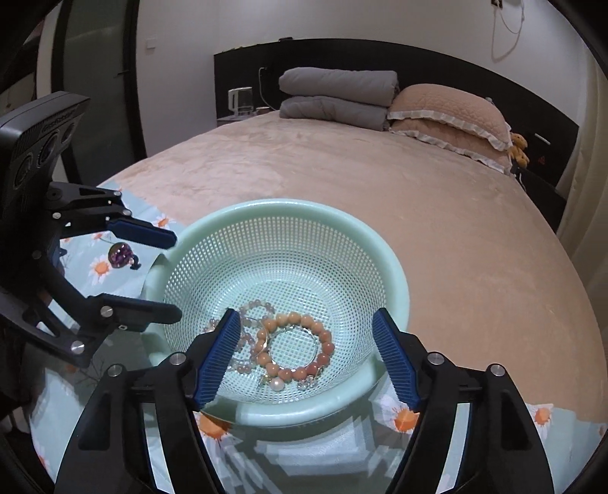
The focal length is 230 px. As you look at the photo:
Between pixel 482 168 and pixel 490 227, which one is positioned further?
pixel 482 168

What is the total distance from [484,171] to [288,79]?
1093 millimetres

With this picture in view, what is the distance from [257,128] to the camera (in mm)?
894

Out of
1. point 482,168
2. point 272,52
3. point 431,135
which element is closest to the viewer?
point 482,168

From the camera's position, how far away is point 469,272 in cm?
27.3

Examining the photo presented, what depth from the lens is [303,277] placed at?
26.1cm

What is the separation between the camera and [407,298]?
0.151 metres

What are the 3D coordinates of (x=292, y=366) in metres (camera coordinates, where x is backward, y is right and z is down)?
(-0.187, -0.009, 0.100)

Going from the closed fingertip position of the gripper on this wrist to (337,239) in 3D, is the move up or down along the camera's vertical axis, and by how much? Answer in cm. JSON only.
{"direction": "up", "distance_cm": 5.0}

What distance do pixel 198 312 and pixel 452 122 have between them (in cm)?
122.4

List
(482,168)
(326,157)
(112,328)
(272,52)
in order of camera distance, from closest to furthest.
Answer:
1. (112,328)
2. (326,157)
3. (482,168)
4. (272,52)

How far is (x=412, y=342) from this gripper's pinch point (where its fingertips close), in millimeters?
63

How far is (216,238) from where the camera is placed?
0.229 meters

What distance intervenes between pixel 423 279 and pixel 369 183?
27.1 cm

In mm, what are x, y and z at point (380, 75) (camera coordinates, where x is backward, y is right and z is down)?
(-897, 401, -912)

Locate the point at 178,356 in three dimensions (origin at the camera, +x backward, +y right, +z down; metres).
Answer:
(-0.075, -0.048, 0.040)

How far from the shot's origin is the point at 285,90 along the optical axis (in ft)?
3.610

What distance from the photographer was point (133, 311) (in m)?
0.102

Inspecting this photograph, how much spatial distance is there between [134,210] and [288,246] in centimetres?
35.0

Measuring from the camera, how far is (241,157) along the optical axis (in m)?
0.577

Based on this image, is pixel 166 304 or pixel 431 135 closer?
pixel 166 304

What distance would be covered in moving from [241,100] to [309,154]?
1.269 m

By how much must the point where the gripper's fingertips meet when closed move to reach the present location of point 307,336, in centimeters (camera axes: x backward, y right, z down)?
(-8.0, 0.3, 4.2)

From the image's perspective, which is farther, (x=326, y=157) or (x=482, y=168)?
(x=482, y=168)

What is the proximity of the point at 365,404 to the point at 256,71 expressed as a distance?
212.1 centimetres

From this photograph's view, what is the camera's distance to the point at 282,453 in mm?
129

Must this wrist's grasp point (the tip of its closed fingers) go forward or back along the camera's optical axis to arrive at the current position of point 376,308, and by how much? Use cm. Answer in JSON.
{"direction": "forward", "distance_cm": 5.5}
